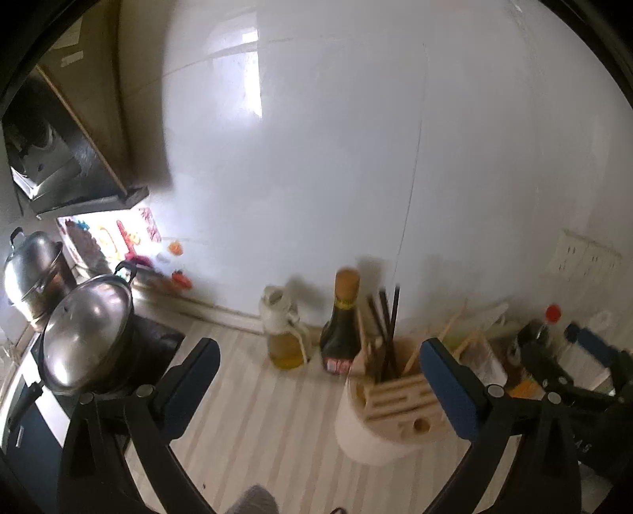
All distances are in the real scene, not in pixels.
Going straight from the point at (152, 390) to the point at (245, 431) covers 354 millimeters.
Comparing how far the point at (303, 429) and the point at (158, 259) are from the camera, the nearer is the point at (303, 429).
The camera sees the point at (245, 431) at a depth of 329 millimeters.
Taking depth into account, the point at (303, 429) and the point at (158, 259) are 439 millimeters apart.
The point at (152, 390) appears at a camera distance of 66 millimeters.
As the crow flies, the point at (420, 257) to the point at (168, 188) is 389 millimeters.
